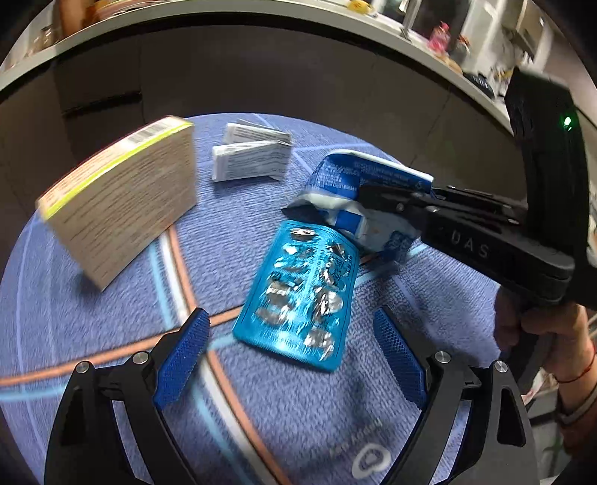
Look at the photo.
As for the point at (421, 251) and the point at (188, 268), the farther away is the point at (421, 251).
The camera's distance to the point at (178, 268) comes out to 0.139m.
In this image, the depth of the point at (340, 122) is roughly 0.675m.
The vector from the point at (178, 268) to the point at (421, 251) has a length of 0.210m.
